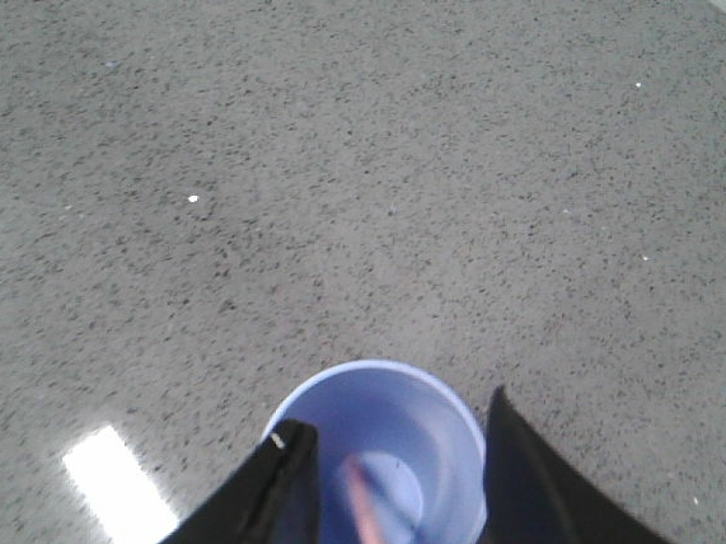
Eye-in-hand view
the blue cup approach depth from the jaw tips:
13 cm
